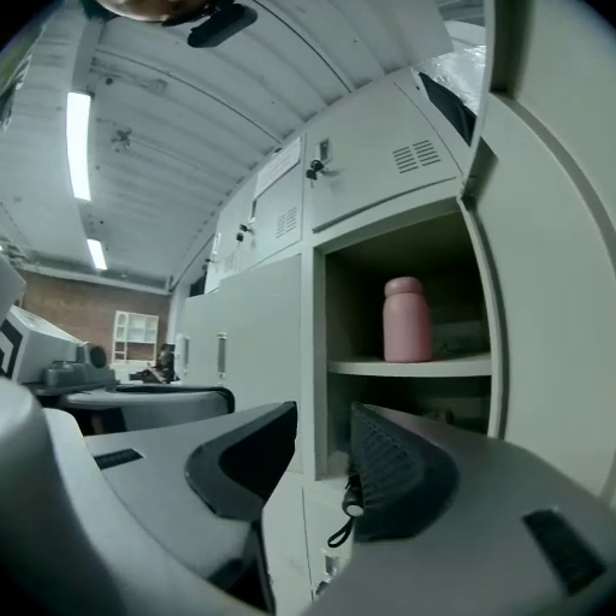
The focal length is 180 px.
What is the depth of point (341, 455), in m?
0.328
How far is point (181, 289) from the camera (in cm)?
315.4
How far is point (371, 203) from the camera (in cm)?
25.5
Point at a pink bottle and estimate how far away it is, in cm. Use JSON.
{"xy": [408, 319], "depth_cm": 26.1}
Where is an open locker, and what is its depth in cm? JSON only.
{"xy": [400, 367], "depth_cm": 25.3}
